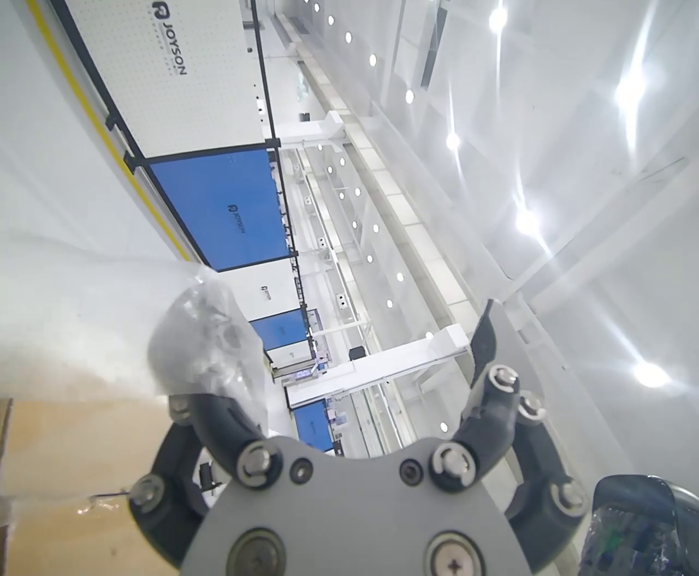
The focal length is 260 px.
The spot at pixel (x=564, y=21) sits 3.55 metres from the camera.
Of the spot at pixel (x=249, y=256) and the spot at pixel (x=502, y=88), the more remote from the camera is the spot at pixel (x=502, y=88).
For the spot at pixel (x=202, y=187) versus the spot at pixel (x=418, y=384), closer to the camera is the spot at pixel (x=202, y=187).
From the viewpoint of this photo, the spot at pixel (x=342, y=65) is 8.83 metres away.
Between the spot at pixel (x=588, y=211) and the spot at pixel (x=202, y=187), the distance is 5.58 metres.
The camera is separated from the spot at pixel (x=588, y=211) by 4.14 metres.
